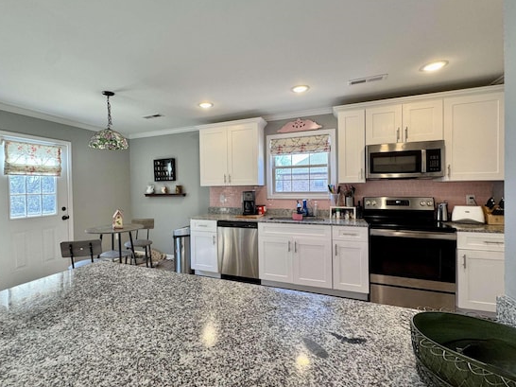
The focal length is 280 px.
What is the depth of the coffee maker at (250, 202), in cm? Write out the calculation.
Edge pixels: (248, 190), (249, 215)
True size ≈ 35.8 cm
Apparent size = √((249 − 248)² + (215 − 190)²) = 25 px
Depth = focal length × true size / apparent size = 280 × 35.8 / 25 = 401.0 cm
